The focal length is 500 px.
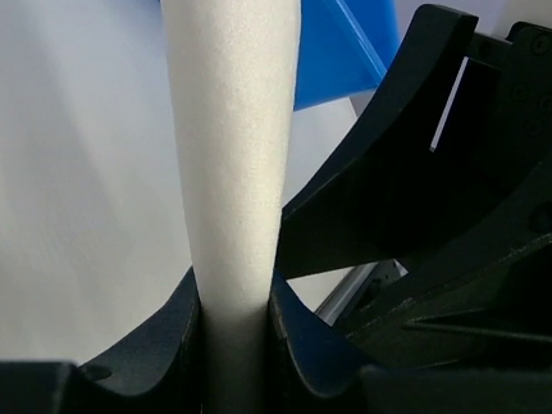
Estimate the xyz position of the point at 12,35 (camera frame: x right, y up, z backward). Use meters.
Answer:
(-0.142, 0.093, -0.261)

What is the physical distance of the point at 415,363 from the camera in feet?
0.50

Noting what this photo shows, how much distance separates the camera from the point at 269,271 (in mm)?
114

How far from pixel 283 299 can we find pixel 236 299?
1.1 cm

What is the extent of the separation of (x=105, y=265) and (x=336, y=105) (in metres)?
0.46

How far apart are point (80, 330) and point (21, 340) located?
0.03 m

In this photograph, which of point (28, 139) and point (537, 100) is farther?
point (28, 139)

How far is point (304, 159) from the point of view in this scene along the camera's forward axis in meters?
0.53

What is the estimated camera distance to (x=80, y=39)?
11.98 inches

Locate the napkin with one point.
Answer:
(223, 94)

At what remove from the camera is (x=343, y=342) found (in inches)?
3.47

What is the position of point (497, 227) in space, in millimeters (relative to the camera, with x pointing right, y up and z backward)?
(59, -5, -137)

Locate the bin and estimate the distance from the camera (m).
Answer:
(345, 17), 0.362 m

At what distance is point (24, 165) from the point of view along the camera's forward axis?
0.25 meters

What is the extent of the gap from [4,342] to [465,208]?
0.652 feet

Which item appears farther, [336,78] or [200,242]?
[336,78]

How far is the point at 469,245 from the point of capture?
0.14 metres

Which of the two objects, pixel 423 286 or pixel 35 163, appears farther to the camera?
pixel 35 163

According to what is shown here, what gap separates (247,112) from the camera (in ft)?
0.33
